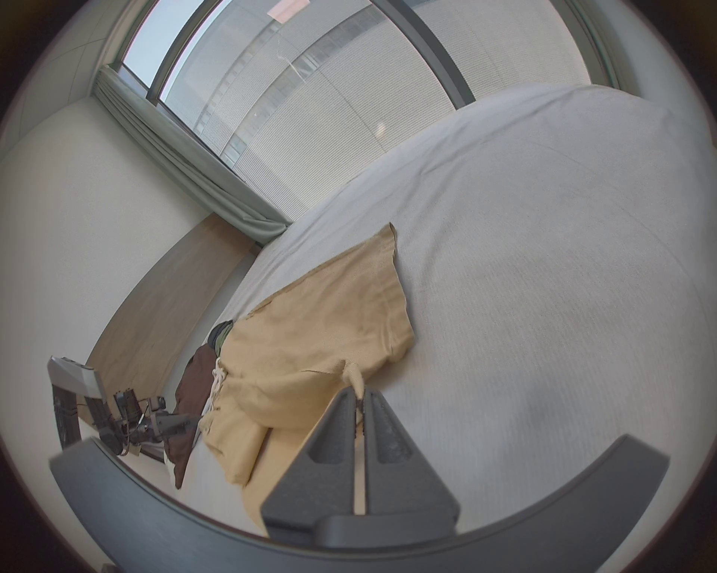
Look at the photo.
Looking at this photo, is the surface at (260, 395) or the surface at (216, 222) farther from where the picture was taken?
The more distant is the surface at (216, 222).
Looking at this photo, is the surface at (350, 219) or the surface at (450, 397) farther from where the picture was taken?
The more distant is the surface at (350, 219).
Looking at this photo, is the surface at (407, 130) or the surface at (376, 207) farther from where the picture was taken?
The more distant is the surface at (407, 130).
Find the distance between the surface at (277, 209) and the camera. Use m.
The camera is 1.201 m from the surface at (277, 209).
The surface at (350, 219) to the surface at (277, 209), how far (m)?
Looks like 0.969 m.
